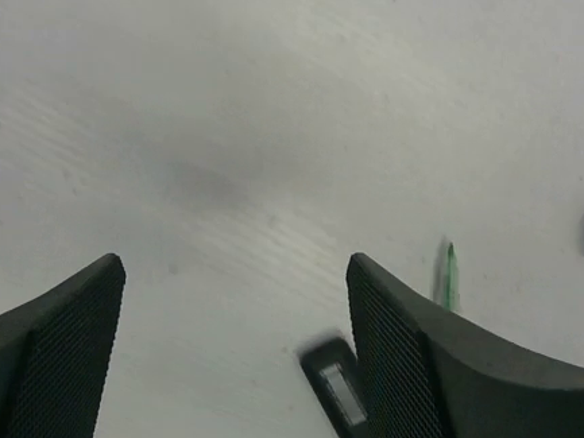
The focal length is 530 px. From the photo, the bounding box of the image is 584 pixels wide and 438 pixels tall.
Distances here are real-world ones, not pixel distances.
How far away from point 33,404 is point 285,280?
15.1 centimetres

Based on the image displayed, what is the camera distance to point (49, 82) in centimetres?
19.6

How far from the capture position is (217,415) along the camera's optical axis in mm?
248

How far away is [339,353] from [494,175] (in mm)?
104

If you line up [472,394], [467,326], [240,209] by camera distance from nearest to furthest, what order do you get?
[472,394]
[467,326]
[240,209]

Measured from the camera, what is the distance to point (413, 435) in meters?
0.093

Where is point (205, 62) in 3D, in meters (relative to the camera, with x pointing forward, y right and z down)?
(0.203, -0.034, -0.061)

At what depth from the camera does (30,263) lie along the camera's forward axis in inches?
8.43

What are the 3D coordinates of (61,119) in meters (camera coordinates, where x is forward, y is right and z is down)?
(0.200, -0.091, -0.039)

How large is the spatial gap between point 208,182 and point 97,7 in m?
0.079

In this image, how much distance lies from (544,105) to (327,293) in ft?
0.406

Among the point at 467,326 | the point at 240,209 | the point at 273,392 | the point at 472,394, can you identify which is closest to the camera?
the point at 472,394

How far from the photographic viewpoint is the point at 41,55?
0.193 m

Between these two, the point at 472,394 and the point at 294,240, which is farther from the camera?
the point at 294,240

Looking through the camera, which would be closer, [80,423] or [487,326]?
[80,423]

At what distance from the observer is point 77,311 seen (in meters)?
0.111

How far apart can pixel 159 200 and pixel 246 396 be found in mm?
102

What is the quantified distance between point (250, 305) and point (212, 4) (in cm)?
12.7

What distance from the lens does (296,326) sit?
24.1 cm

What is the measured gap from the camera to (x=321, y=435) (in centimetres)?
26.0

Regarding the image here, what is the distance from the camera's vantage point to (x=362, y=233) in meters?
0.234

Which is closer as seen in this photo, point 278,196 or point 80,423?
point 80,423

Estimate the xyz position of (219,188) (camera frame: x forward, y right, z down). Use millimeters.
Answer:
(218, -31, -13)
